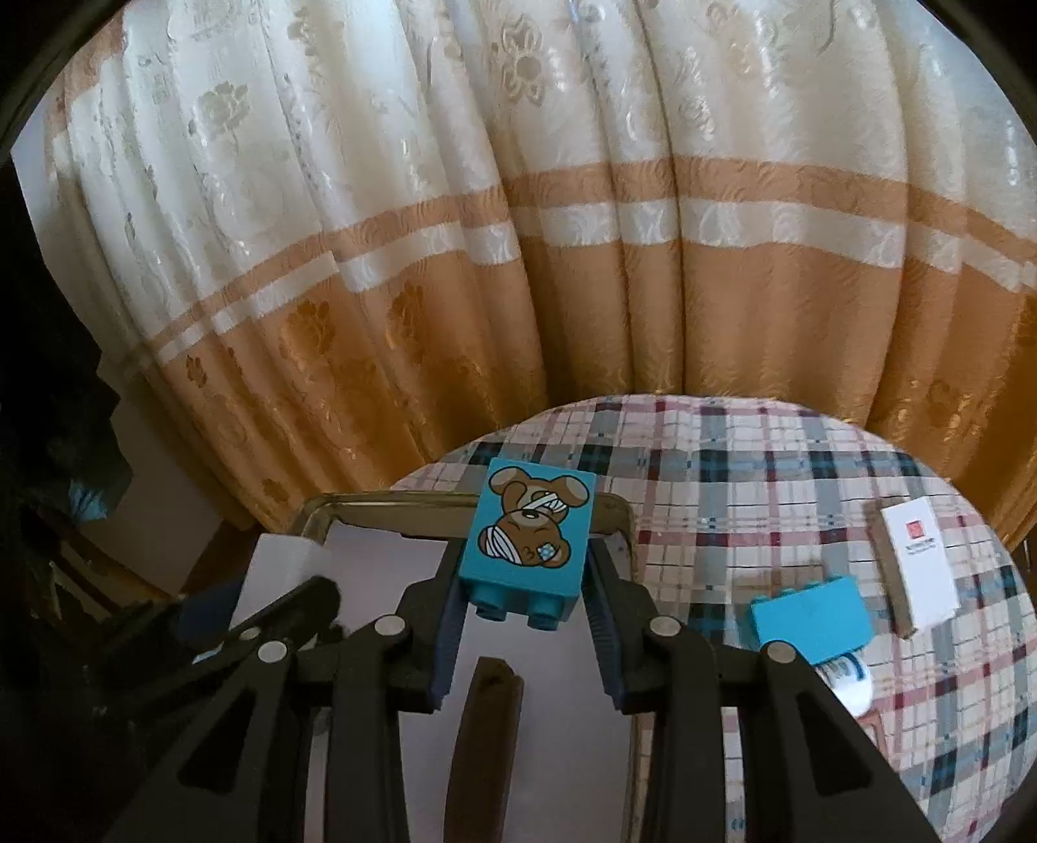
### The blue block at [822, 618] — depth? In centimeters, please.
13.3 centimeters, roughly.

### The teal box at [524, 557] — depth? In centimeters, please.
9.9 centimeters, roughly.

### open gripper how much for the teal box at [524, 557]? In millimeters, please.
My estimate is 31 millimeters.

